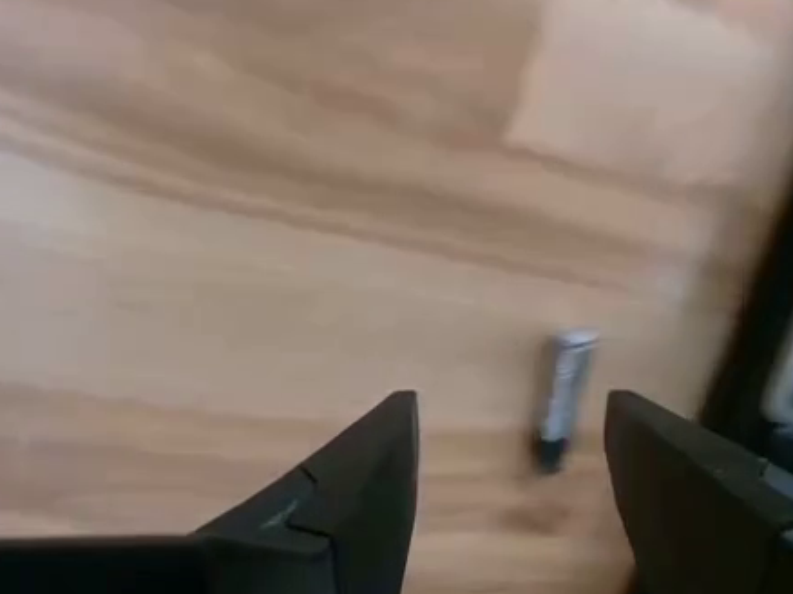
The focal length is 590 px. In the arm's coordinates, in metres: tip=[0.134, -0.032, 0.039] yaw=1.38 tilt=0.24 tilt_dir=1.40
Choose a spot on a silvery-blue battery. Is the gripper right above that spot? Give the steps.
Silvery-blue battery: at (573, 343)
Spot straight below the gripper: (454, 315)
Error right in the image ~ 0.036 m
Error up in the image ~ -0.012 m
Image right, in the arm's axes = (cos(yaw), sin(yaw)) = (cos(1.38), sin(1.38)) = (0.190, 0.982)
Image up, in the arm's axes = (-sin(yaw), cos(yaw)) = (-0.982, 0.190)
Move = error right * image right + error up * image up = 0.036 * (0.190, 0.982) + (-0.012) * (-0.982, 0.190) = (0.019, 0.033) m
Goal = tip + move = (0.134, -0.032) + (0.019, 0.033) = (0.153, 0.001) m
Distance to move = sqrt(0.019**2 + 0.033**2) = 0.038 m
Lined up (within 0.02 m)? 0.038 >= 0.02, so no
